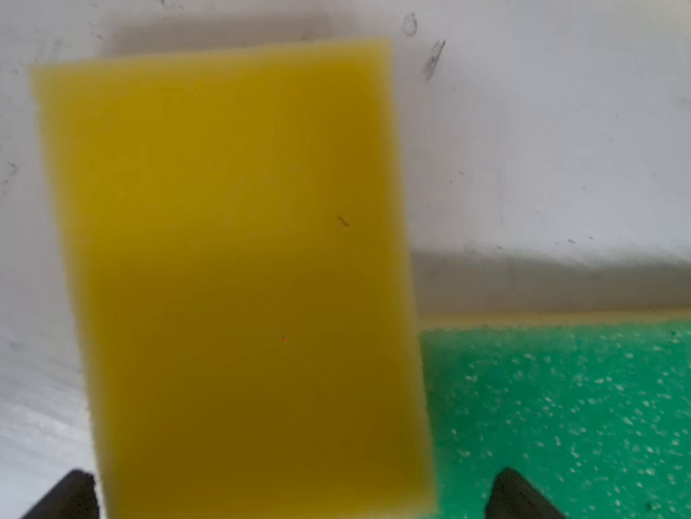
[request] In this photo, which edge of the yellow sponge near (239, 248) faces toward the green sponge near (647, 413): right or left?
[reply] right
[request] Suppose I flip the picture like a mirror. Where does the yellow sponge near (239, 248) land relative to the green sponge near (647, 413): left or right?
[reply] right
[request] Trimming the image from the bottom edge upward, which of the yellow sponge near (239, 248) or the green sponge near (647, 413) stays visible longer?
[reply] the yellow sponge
